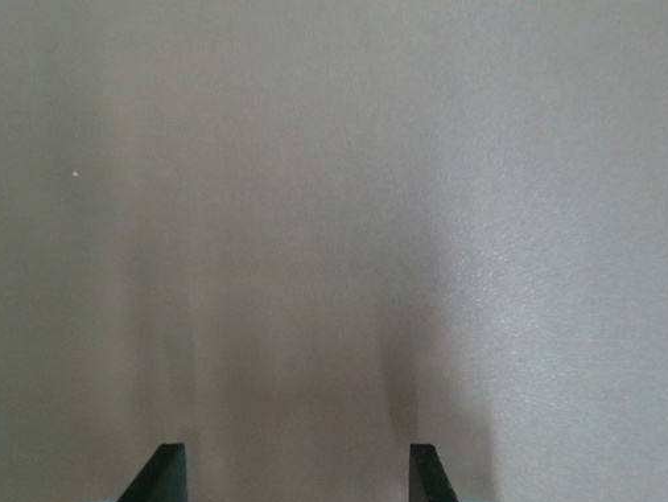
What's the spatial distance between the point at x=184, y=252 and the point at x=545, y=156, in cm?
about 12.3 cm
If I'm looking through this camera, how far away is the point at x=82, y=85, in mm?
about 185 mm
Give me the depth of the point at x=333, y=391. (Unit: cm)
about 16.5 cm
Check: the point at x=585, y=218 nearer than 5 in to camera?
no
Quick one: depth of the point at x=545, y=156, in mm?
about 163 mm
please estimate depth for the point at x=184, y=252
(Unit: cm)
about 17.5 cm
